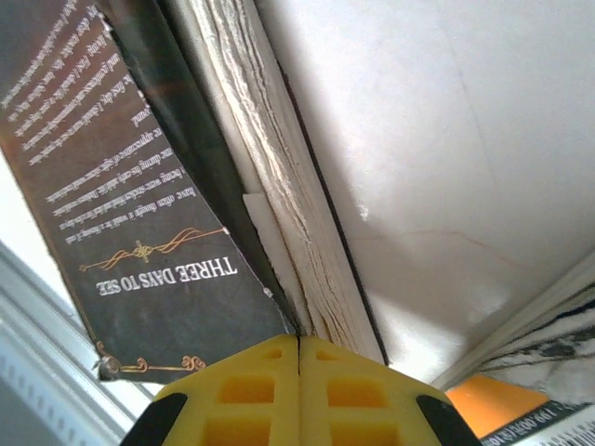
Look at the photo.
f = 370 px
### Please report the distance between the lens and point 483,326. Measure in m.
0.093 m

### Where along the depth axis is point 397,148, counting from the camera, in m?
0.091 m

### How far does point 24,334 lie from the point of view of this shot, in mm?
234 mm

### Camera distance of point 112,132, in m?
0.117 m

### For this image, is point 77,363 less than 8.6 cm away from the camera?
No

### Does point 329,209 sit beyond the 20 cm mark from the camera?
No

